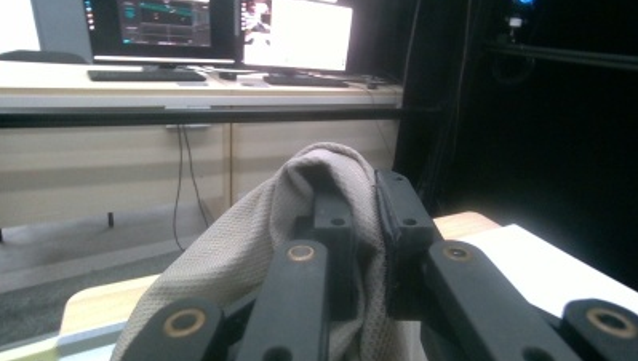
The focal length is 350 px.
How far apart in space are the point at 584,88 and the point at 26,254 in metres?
2.177

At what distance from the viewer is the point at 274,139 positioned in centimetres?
161.3

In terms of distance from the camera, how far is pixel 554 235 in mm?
1270

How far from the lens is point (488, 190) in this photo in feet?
4.940

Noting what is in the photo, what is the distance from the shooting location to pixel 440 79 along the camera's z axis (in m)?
1.471

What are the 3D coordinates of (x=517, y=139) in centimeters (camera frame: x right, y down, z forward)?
(80.7, -16.6, 138.6)

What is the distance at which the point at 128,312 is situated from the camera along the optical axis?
436 millimetres

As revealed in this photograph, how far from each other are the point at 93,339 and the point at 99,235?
4.854 ft

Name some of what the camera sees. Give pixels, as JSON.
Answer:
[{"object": "cloth", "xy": [251, 257]}]

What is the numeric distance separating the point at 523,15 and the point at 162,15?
4.851 feet

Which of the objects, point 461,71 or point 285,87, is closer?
point 461,71

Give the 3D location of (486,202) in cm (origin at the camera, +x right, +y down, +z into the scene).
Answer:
(74.3, 9.5, 151.4)

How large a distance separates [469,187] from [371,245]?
1660 millimetres

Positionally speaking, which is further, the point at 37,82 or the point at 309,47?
the point at 309,47

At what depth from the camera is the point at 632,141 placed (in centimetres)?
105.2

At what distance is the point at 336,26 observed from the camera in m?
1.829

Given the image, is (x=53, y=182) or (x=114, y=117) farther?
(x=53, y=182)

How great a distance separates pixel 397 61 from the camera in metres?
1.970
